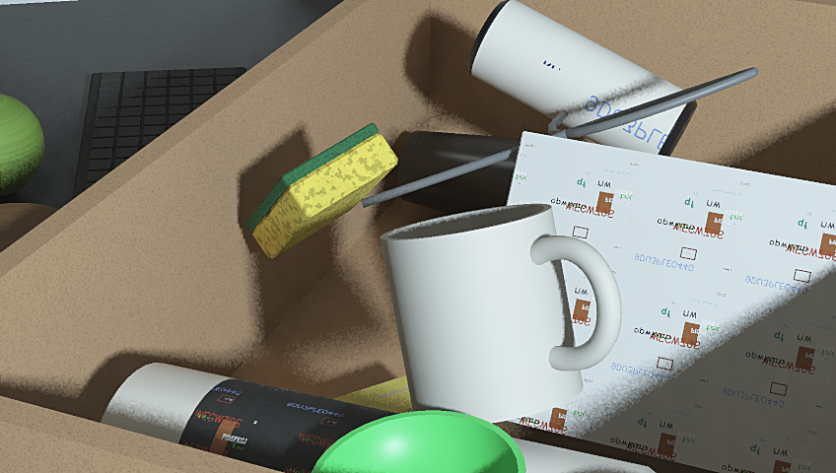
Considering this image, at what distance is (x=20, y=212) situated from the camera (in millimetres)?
756

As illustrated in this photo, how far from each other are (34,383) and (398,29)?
16.87 inches

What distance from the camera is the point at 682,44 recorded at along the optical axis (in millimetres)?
1000

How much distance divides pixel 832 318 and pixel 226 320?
1.104 ft

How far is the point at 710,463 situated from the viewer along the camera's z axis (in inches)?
29.05

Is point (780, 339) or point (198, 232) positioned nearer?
point (780, 339)

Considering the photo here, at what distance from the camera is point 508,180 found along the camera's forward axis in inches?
38.52

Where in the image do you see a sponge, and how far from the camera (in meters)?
(320, 190), 0.742 meters

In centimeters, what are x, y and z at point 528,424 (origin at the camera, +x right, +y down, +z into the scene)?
(5.8, 9.8, 76.9)

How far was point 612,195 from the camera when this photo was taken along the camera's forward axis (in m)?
0.769

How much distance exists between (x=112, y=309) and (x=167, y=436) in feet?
0.364

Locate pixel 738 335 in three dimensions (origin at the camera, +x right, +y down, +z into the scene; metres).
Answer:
(0.161, 0.050, 0.741)

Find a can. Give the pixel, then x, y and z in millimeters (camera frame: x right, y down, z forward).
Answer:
(573,78), at (92, -94, 873)

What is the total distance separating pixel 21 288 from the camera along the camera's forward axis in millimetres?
649

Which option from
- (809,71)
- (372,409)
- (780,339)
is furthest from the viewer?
(809,71)

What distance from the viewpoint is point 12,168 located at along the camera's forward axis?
1.038m

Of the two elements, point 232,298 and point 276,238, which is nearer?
point 276,238

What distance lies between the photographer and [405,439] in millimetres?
600

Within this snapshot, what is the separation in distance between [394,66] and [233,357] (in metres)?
0.259
